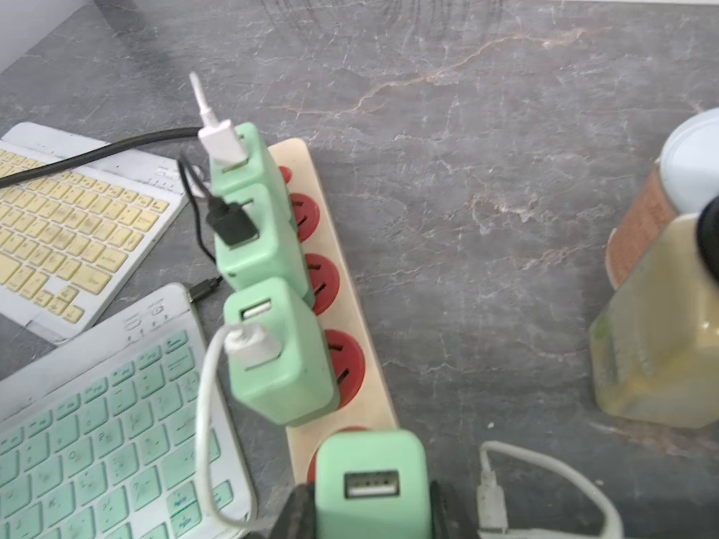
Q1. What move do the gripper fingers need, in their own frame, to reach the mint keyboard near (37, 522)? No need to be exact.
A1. Left 0.17 m, down 0.09 m and forward 0.05 m

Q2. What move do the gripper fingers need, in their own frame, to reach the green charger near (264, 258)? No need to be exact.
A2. Left 0.04 m, up 0.03 m and forward 0.07 m

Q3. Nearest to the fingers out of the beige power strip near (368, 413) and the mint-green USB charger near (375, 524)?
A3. The mint-green USB charger

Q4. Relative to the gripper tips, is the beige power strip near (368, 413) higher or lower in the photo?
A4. Higher

